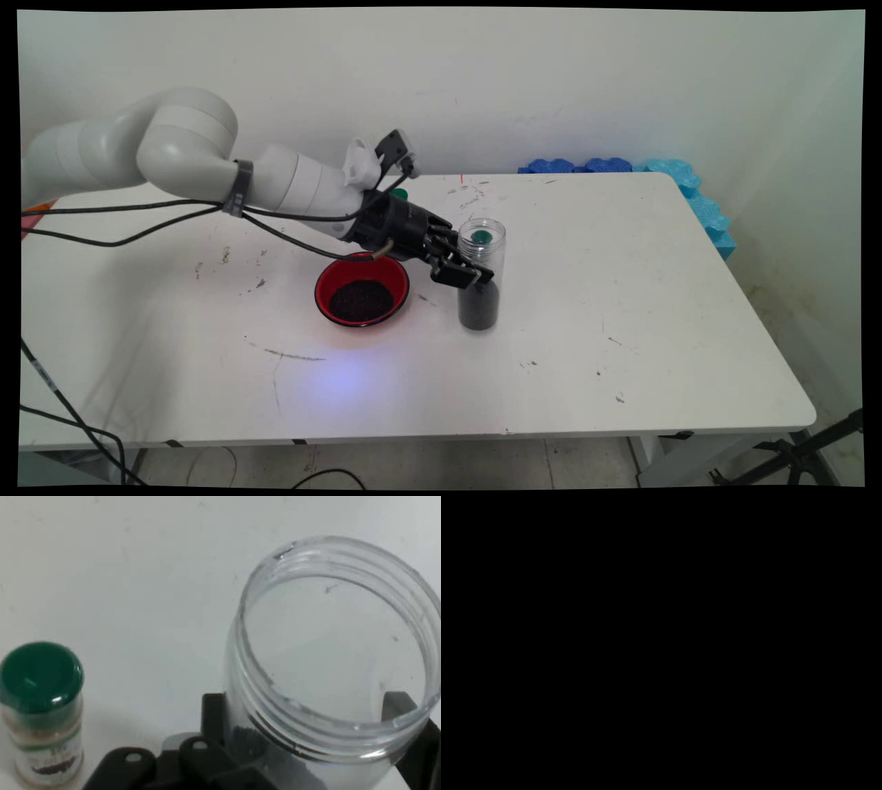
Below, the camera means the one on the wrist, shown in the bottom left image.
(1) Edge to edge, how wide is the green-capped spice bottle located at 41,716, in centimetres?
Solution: roughly 3.6 cm
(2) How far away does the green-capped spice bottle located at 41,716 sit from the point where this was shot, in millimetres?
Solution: 244 mm from the camera.
